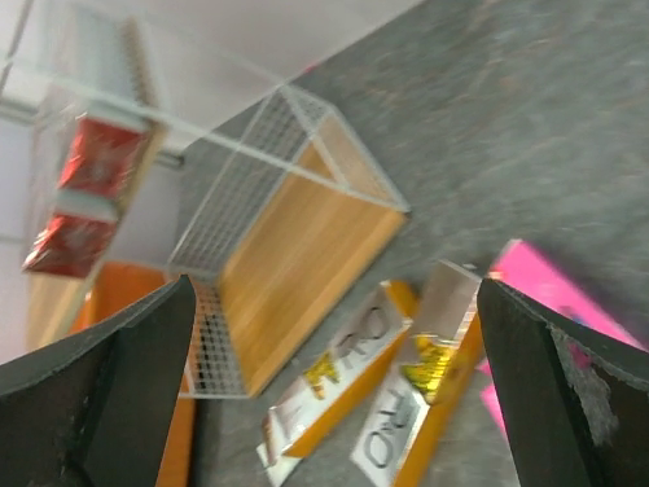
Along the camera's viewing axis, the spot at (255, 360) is 0.603 meters out.
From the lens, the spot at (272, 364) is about 0.578 meters away.
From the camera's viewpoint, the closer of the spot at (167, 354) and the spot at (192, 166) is the spot at (167, 354).
